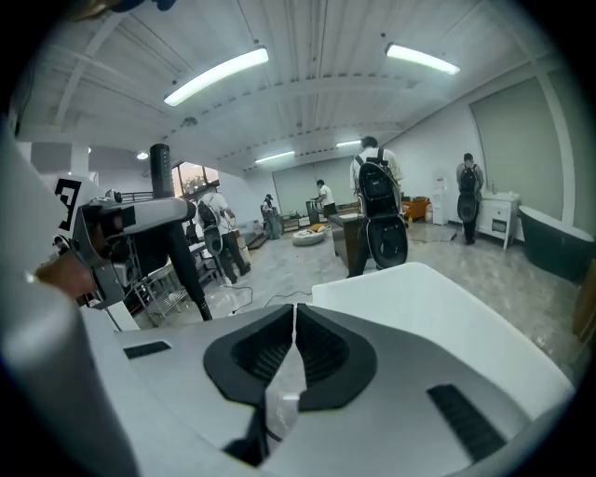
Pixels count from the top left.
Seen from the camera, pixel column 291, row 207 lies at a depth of 19.3 feet.
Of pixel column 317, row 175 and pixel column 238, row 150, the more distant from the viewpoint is pixel column 317, row 175.
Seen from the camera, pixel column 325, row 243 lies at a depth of 11.1 feet.
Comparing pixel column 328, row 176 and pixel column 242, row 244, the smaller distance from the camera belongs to pixel column 242, row 244.
